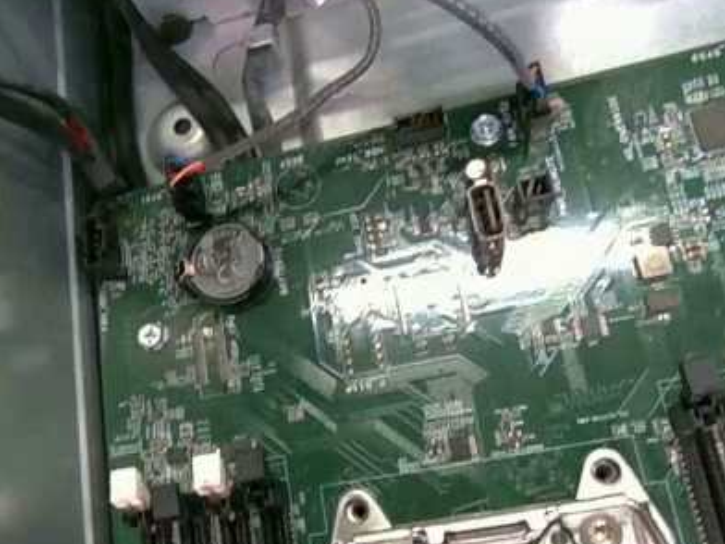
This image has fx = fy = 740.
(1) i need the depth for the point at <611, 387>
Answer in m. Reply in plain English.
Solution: Measured from the camera, the point at <611, 387> is 0.168 m away.
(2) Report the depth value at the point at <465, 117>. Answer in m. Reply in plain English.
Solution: The point at <465, 117> sits 0.195 m from the camera.
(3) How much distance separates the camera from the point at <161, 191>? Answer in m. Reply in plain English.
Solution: In this image, the depth of the point at <161, 191> is roughly 0.201 m.
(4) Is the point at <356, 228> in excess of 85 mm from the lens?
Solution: yes
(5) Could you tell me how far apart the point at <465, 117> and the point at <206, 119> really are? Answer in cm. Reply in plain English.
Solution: The direct distance between the point at <465, 117> and the point at <206, 119> works out to 7.6 cm.
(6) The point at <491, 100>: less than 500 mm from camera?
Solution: yes
